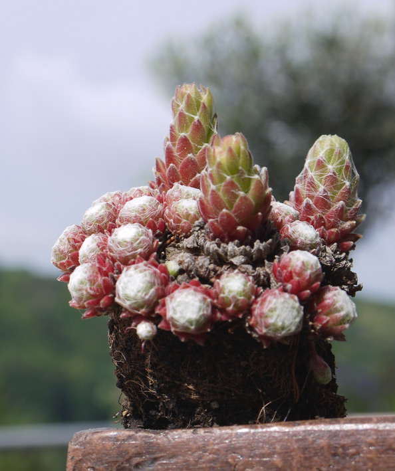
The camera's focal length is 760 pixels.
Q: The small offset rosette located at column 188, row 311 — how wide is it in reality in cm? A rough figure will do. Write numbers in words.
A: two centimetres
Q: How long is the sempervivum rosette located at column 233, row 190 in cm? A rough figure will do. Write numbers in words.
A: three centimetres
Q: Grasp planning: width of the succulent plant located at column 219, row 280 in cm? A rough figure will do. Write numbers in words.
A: nine centimetres
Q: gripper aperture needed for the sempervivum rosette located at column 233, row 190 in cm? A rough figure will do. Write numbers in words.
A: two centimetres
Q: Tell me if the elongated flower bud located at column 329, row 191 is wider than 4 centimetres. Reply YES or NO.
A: NO
